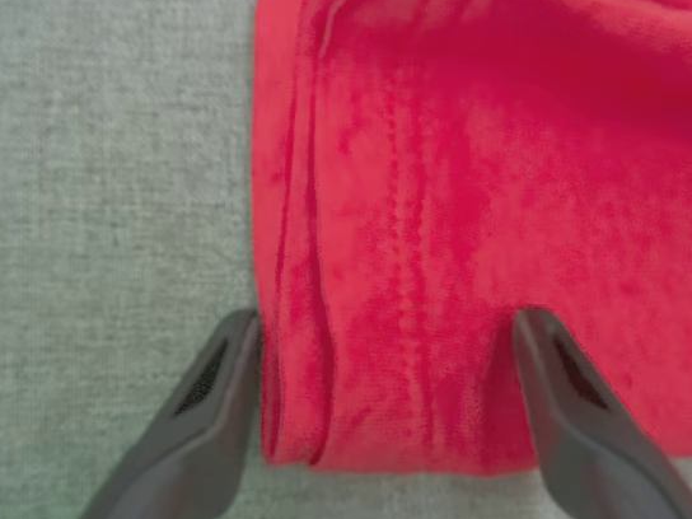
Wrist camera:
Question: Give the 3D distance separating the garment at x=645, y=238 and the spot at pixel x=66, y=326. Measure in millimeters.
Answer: 98 millimetres

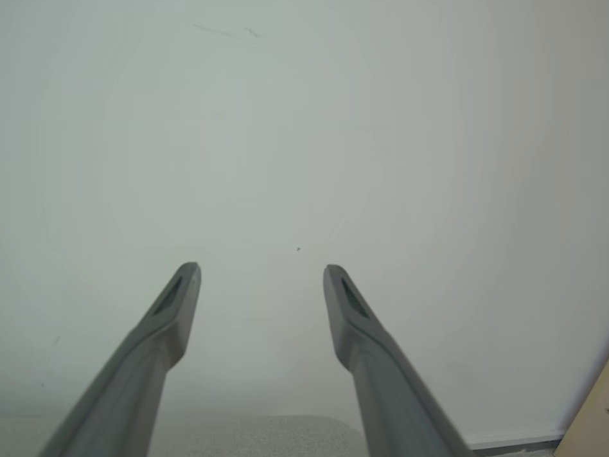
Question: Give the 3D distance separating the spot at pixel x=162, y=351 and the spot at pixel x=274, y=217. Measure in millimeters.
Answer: 453 millimetres

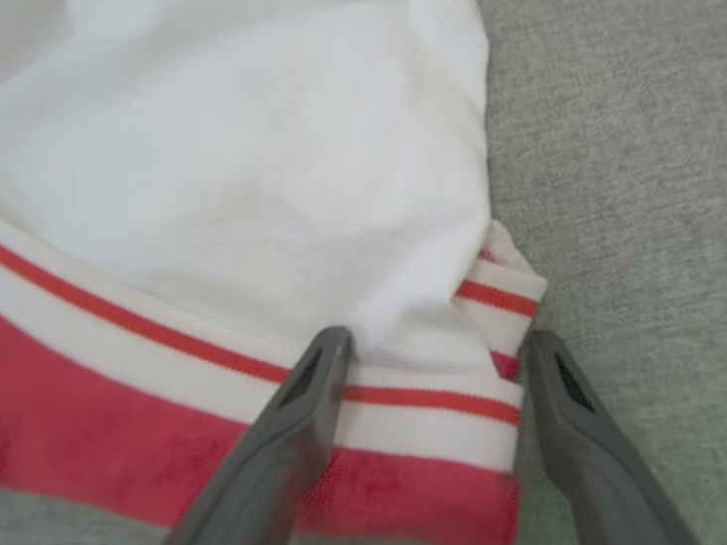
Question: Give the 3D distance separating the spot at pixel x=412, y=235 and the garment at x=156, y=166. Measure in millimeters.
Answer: 63 millimetres

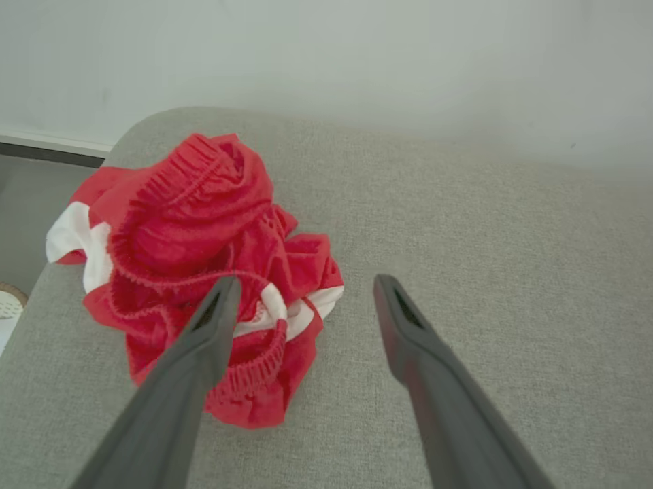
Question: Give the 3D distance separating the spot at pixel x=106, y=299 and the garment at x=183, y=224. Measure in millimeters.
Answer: 70 millimetres

